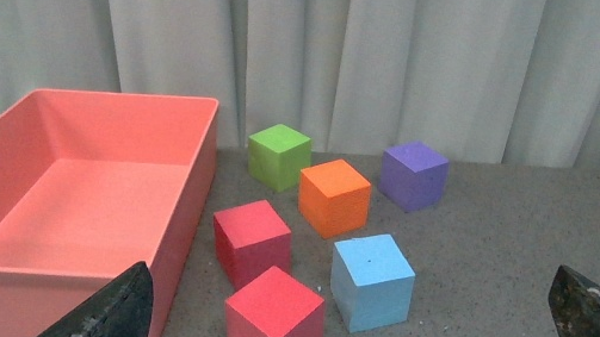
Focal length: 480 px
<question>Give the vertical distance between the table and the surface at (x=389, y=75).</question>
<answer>approximately 5.2 inches</answer>
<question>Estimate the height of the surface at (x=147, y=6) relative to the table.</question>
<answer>approximately 7.8 inches</answer>
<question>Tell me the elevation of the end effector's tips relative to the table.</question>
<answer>approximately 10.9 inches</answer>
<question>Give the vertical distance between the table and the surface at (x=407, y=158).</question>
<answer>approximately 2.5 inches</answer>
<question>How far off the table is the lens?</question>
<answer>approximately 13.6 inches</answer>
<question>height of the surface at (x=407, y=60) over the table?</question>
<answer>approximately 5.9 inches</answer>
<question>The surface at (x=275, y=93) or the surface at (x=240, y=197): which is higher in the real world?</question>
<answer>the surface at (x=275, y=93)</answer>
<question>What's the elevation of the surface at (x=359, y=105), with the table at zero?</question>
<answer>approximately 3.3 inches</answer>
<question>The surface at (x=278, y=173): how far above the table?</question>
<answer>approximately 1.2 inches</answer>
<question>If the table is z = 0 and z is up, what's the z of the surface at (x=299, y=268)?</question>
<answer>approximately 0.0 inches</answer>
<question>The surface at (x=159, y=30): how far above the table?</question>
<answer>approximately 6.7 inches</answer>
